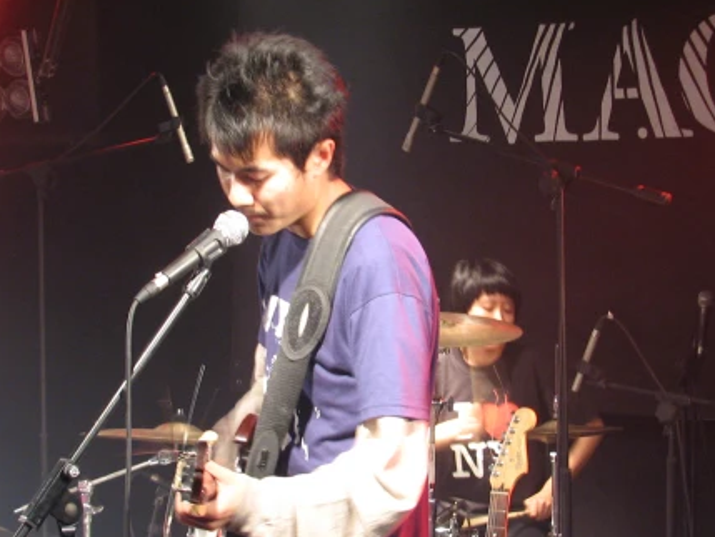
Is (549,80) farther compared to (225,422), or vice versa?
(549,80)

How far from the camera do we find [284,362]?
2279 mm

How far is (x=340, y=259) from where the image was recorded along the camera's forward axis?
224 cm

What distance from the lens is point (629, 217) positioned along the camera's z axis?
19.0 feet

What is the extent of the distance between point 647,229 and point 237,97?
3.72m

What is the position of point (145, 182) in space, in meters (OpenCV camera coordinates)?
(-0.98, -0.40, 6.13)

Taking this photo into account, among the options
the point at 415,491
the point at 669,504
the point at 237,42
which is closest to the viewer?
the point at 415,491

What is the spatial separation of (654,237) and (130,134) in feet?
7.77

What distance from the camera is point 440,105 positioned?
6090 mm

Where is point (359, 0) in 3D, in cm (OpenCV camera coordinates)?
(1, -125, 621)

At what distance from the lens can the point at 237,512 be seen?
2.02 m

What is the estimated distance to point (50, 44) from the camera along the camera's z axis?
5.98 m

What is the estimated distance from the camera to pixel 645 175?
226 inches

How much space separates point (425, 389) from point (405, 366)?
0.22ft

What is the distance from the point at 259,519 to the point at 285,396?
0.29 meters

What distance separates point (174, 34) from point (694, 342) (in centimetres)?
266

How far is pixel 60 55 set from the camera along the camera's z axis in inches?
236

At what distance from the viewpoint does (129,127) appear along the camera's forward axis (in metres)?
6.01

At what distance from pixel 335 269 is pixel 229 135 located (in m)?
0.31

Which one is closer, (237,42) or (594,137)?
(237,42)

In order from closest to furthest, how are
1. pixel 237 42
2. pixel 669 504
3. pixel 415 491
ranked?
pixel 415 491 < pixel 237 42 < pixel 669 504

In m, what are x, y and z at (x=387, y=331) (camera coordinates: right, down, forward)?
(0.05, 0.10, 2.14)

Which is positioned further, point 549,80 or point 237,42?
point 549,80
